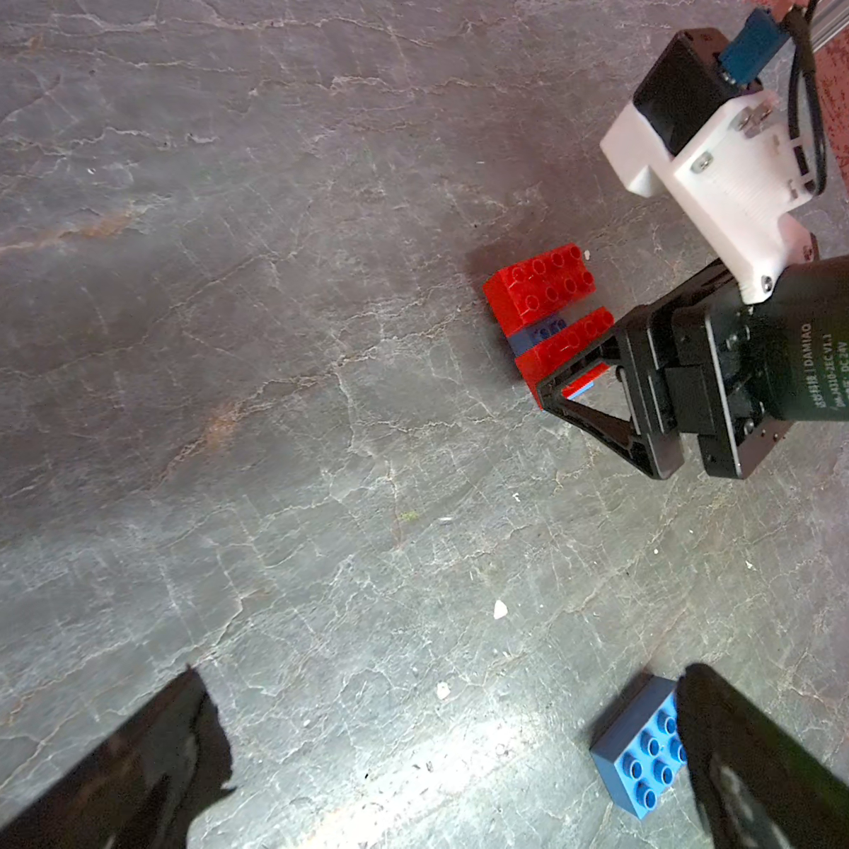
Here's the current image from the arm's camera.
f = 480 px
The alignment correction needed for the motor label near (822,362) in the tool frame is 13.5 centimeters right and 2.8 centimeters up.
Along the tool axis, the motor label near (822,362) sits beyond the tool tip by 9.9 centimeters.
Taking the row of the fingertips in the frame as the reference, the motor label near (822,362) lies above it.
